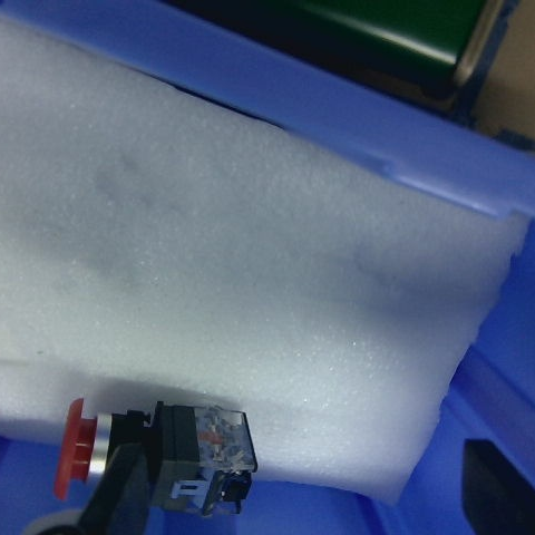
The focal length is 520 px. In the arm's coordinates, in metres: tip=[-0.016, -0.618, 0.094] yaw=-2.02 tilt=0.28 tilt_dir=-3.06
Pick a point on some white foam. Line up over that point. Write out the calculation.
White foam: at (119, 242)
Where the gripper would land: (265, 342)
Offset right in the image ≈ -0.057 m
Offset up in the image ≈ 0.050 m
Image right, in the arm's axes = (cos(yaw), sin(yaw)) = (cos(-2.02), sin(-2.02)) = (-0.434, -0.901)
Image up, in the arm's axes = (-sin(yaw), cos(yaw)) = (0.901, -0.434)
Move = offset right × image right + offset up × image up = -0.057 × (-0.434, -0.901) + 0.050 × (0.901, -0.434) = (0.070, 0.030) m
New position = tip + move = (-0.016, -0.618) + (0.070, 0.030) = (0.054, -0.588) m
Length of the move = √(0.070² + 0.030²) = 0.076 m
Lined up before moving (within 0.02 m)? 0.076 ≥ 0.02, so no
